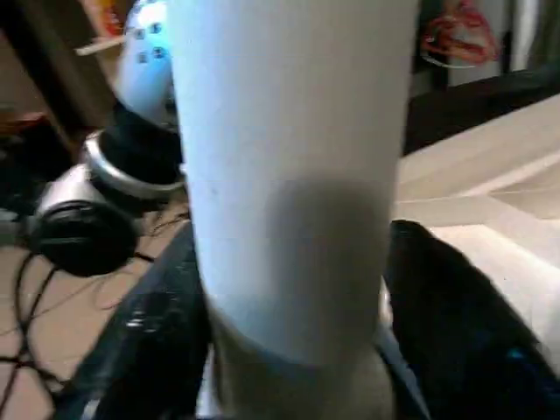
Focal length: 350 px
Work out how far the leg seen at (289, 175) is from the camera's viewpoint. No need to be exact. Tell me briefly.
Answer:
I'd say 0.06 m.
Compared to the spot at pixel (319, 304), how much farther from the lens is the spot at pixel (433, 224)? No need to be exact. Tell me briefly.
Answer:
About 0.28 m.
Depth estimate for the spot at pixel (276, 265), please. No need to be exact. Tell me briefly.
Answer:
It's about 0.06 m away.
Please tell me the depth of the spot at pixel (426, 363) as seen from the camera. No need to be exact. Tell me briefly.
Answer:
I'd say 0.07 m.
If I'm looking through this camera, how far away is the spot at pixel (254, 276)? No need to be exact. Tell me briefly.
Answer:
That's 0.07 m.
How far is the spot at pixel (325, 290) from me, looking through this camera? No need to be exact. Tell me briefly.
Answer:
0.07 m or so.
From where this photo was taken, how far away is the spot at pixel (330, 272)? No need to be exact. Tell me briefly.
Answer:
The camera is 0.07 m from the spot at pixel (330, 272).
